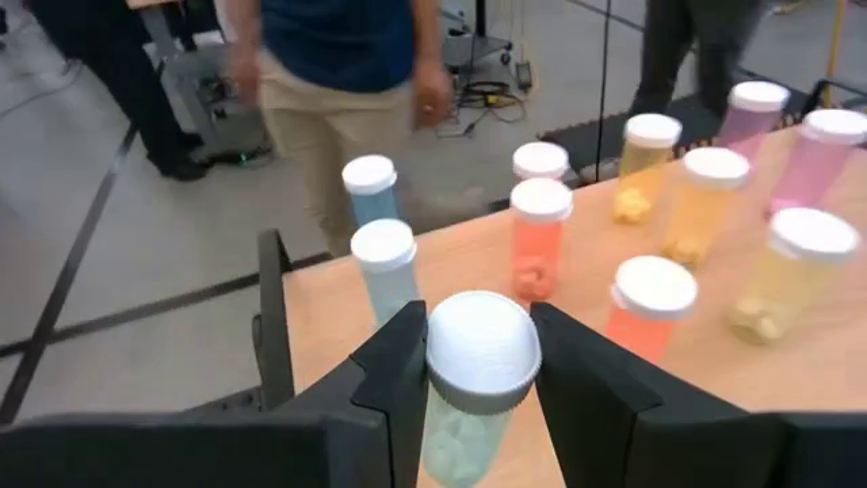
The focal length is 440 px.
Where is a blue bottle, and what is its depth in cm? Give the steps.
Location: (369, 171)
Edge pixels: (350, 194), (393, 184)
Apparent size = √((393 − 350)² + (194 − 184)²) = 44 px
Real size ≈ 2.2 cm
Depth = focal length × real size / apparent size = 440 × 2.2 / 44 = 22.0 cm
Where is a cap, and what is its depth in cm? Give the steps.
Location: (482, 339)
Edge pixels: (484, 292), (484, 414)
Apparent size = 414 − 292 = 122 px
Real size ≈ 2.6 cm
Depth = focal length × real size / apparent size = 440 × 2.6 / 122 = 9.4 cm
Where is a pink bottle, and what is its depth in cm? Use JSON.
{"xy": [835, 128], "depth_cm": 22.2}
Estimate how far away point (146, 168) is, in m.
2.433
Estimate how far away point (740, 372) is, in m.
0.189
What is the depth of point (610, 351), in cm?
7.6
